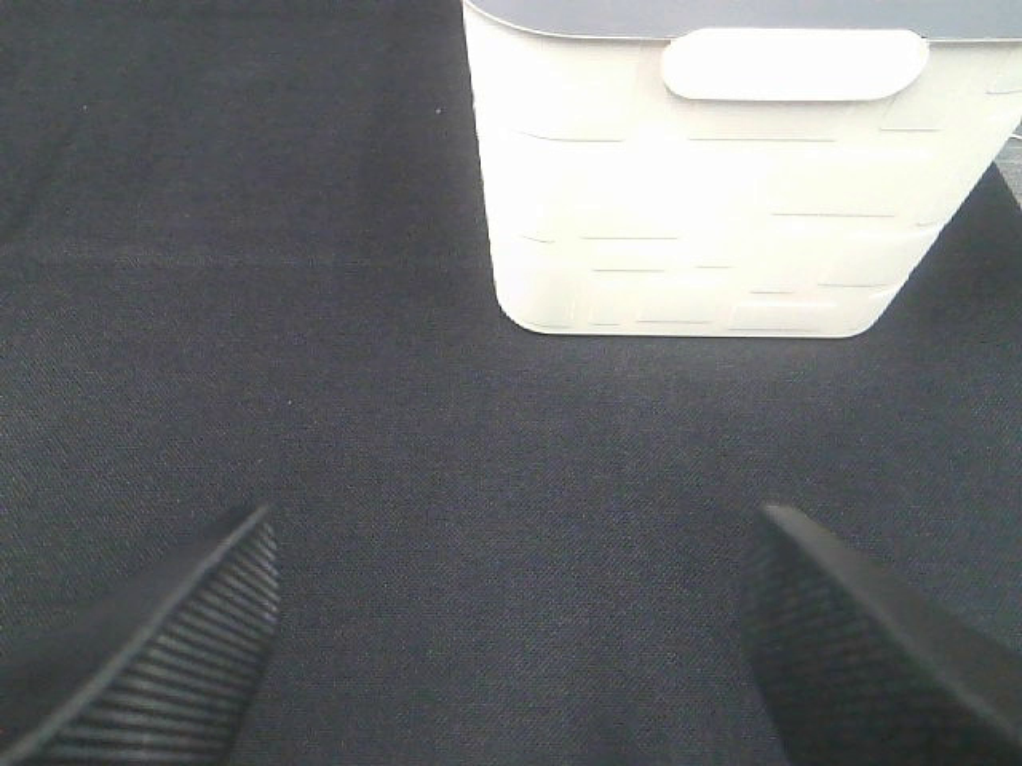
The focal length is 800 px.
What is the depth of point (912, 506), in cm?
35.7
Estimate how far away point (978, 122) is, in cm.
29.6
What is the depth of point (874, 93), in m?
0.28
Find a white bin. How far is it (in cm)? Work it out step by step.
Pixel: (685, 209)
Opposite edges: (481, 169), (986, 169)
Apparent size = 986 - 481 = 505 px
Actual size ~ 20.1 cm
Distance = focal length * actual size / apparent size = 800 * 20.1 / 505 = 31.8 cm
